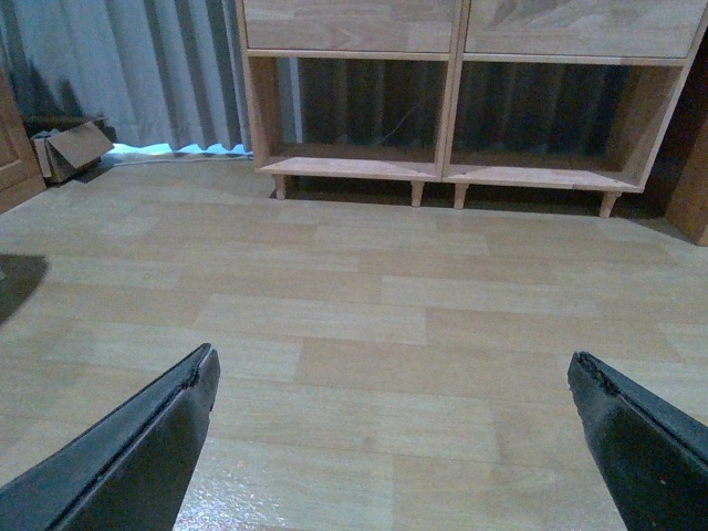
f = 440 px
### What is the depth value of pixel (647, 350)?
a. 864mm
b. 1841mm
a.

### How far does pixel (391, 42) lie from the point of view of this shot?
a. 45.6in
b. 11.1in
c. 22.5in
a.

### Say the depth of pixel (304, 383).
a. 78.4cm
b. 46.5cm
a.

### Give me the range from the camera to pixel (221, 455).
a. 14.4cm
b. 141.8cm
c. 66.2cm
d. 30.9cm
c.

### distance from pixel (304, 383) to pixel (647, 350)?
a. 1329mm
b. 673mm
b.

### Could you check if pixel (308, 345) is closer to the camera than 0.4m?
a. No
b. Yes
a.

